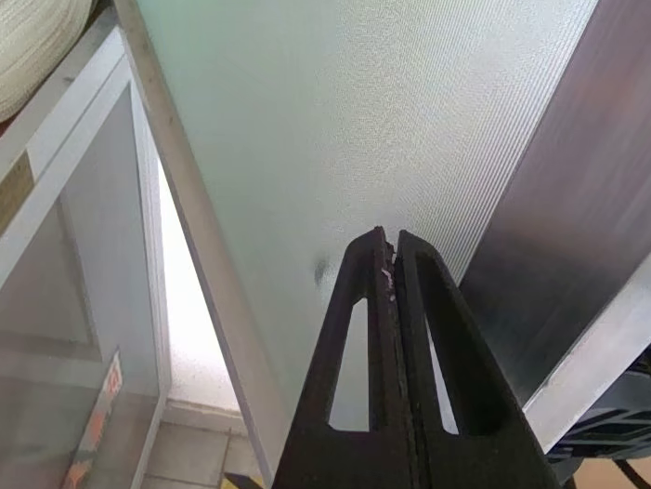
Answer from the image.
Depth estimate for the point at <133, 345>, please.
The camera is separated from the point at <133, 345> by 88.1 cm.
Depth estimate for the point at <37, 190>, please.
The camera is separated from the point at <37, 190> by 49.5 cm.
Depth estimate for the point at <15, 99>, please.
The camera is separated from the point at <15, 99> by 48.3 cm.
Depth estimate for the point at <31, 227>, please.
The camera is separated from the point at <31, 227> by 49.7 cm.
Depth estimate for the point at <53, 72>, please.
The camera is separated from the point at <53, 72> by 52.5 cm.
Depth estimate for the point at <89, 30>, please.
The camera is separated from the point at <89, 30> by 58.0 cm.
